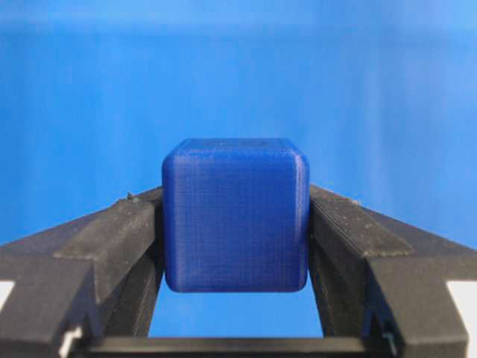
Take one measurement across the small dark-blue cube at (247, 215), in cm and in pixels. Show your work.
True span: about 4.1 cm
Opposite edges: (163, 216), (309, 215)
Span in pixels = sqrt((309 - 163)^2 + (216 - 215)^2) = 146 px
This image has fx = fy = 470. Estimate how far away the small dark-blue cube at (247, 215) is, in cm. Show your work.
Depth = focal length * true span / span in pixels = 470 * 4.1 / 146 = 13.2 cm
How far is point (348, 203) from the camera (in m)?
0.131
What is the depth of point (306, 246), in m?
0.134
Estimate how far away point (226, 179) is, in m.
0.130
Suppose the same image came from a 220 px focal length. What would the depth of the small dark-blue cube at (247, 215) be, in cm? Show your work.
Depth = focal length * true span / span in pixels = 220 * 4.1 / 146 = 6.2 cm
